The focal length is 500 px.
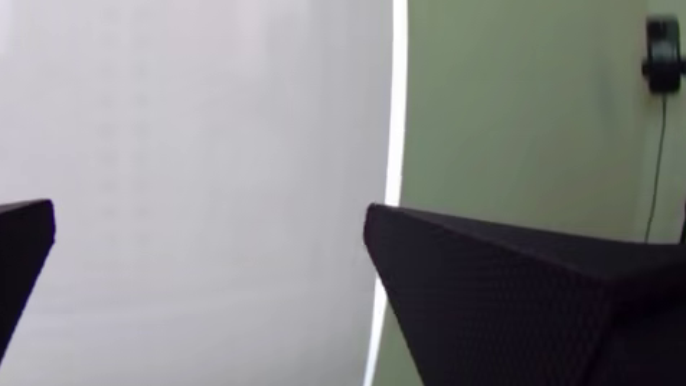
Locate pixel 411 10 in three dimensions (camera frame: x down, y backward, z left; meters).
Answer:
(-0.230, -0.613, -0.096)

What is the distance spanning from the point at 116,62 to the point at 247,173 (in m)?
0.185

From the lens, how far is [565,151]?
90.3 centimetres

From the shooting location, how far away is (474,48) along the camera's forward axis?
691 millimetres

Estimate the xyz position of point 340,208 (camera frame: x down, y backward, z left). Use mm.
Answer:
(19, -619, 2)

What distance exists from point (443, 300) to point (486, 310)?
0.041 feet

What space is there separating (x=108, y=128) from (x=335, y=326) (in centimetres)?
39.3

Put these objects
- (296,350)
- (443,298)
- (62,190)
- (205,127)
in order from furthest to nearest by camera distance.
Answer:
(296,350), (205,127), (62,190), (443,298)

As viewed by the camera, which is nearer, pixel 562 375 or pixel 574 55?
pixel 562 375

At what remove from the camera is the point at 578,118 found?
35.66 inches

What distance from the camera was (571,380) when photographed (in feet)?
0.190

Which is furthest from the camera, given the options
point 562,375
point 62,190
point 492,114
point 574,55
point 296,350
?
point 574,55

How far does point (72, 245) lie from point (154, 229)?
87 mm

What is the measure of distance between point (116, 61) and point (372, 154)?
335 mm

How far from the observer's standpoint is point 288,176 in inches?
22.24

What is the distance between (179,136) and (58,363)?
28.8 cm

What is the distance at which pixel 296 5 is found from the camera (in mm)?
526

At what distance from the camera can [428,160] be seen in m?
0.683

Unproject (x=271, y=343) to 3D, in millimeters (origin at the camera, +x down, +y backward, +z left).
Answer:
(192, -604, 80)

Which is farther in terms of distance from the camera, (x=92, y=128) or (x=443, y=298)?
(x=92, y=128)

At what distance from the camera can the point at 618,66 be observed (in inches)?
38.20

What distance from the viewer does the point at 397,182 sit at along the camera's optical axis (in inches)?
26.08

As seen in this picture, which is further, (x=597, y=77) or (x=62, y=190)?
(x=597, y=77)
